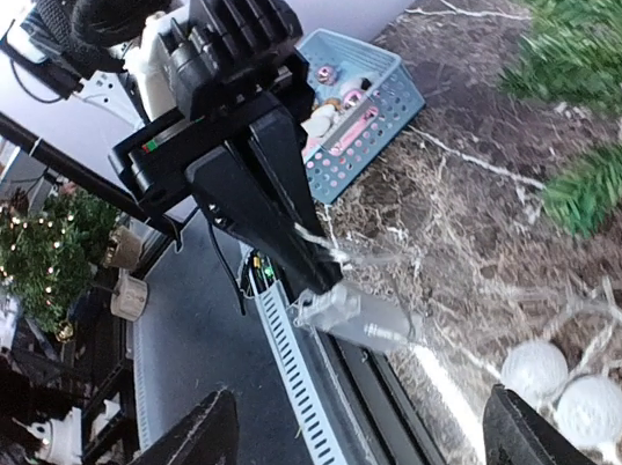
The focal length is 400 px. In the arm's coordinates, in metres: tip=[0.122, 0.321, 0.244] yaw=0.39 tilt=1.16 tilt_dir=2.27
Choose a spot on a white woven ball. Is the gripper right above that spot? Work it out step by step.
White woven ball: at (534, 370)
Spot straight below the gripper: (537, 428)
Gap right in the image ≈ 0.010 m
Gap up in the image ≈ 0.041 m
Image right, in the arm's axes = (cos(yaw), sin(yaw)) = (cos(0.39), sin(0.39)) = (0.925, 0.380)
Image up, in the arm's axes = (-sin(yaw), cos(yaw)) = (-0.380, 0.925)
Move = gap right × image right + gap up × image up = 0.010 × (0.925, 0.380) + 0.041 × (-0.380, 0.925) = (-0.006, 0.042) m
Target = tip + move = (0.122, 0.321) + (-0.006, 0.042) = (0.116, 0.363) m
Distance to move = √((-0.006)² + 0.042²) = 0.042 m
Lined up (within 0.02 m)? 0.042 ≥ 0.02, so no
